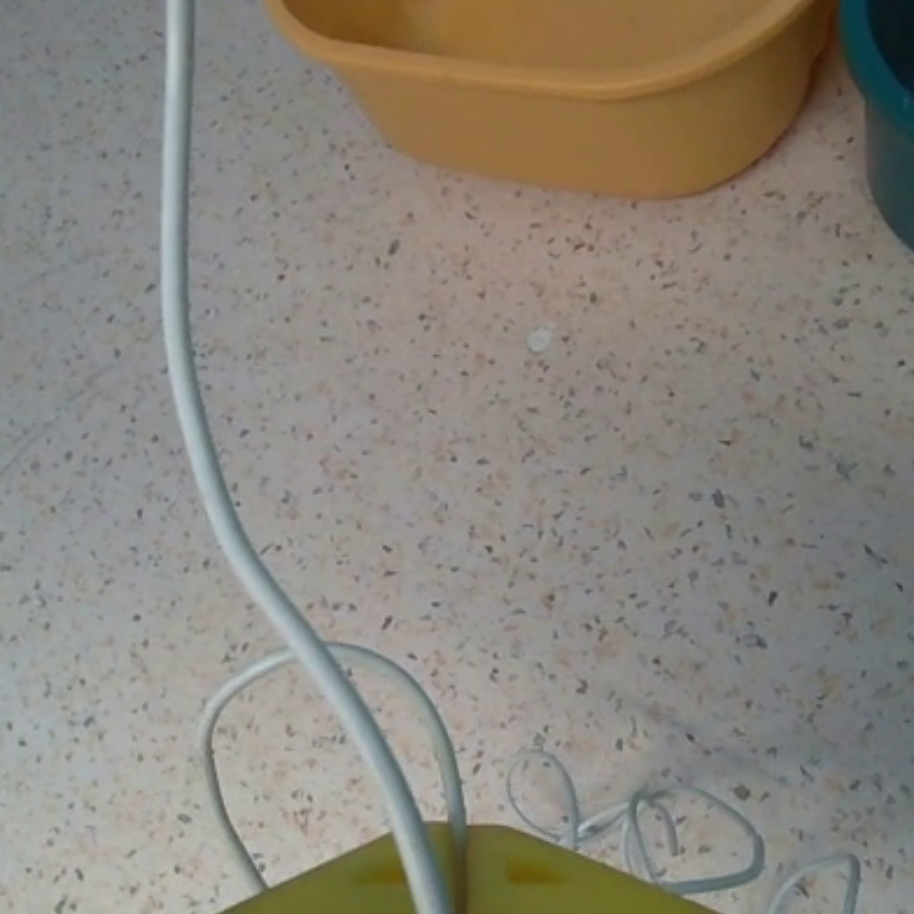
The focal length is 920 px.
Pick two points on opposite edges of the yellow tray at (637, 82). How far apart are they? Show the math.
Physical size ≈ 12.4 cm
Opposite edges: (343, 81), (807, 81)
Apparent size = 807 − 343 = 464 px
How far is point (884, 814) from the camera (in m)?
0.21
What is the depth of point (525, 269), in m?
0.28
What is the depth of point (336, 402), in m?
0.29
